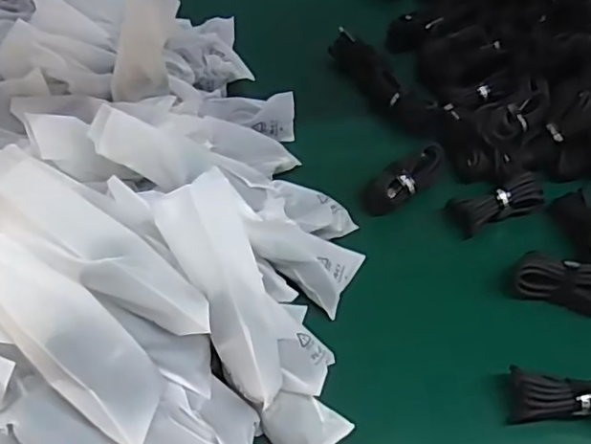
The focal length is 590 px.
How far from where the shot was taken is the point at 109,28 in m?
0.580

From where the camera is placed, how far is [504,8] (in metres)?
0.634

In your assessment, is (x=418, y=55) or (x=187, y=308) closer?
(x=187, y=308)

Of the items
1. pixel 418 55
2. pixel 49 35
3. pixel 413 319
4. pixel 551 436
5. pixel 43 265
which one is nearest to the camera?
pixel 43 265

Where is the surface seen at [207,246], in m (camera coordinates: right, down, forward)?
(-0.058, 0.016, 0.386)

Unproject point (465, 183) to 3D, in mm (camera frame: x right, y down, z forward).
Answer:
(155, -35, 537)

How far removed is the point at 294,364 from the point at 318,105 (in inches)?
12.17

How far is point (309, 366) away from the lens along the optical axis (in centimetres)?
39.7

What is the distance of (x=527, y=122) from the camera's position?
0.522m

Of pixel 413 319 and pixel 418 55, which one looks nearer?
pixel 413 319

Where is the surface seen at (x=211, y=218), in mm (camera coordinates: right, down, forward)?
(-57, -2, 397)

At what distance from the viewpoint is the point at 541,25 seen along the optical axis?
619mm

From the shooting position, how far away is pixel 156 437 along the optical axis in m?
0.363

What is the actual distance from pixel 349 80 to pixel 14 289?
40.5 cm

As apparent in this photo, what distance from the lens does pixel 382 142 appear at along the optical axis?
0.578 m

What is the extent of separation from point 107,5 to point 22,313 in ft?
1.214

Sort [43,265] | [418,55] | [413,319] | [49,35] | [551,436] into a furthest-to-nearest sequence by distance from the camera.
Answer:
1. [418,55]
2. [49,35]
3. [413,319]
4. [551,436]
5. [43,265]

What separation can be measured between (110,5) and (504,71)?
398mm

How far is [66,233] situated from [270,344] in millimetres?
145

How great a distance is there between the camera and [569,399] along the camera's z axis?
0.384m

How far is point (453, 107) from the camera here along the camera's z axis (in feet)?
1.837

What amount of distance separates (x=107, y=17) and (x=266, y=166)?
0.228 metres
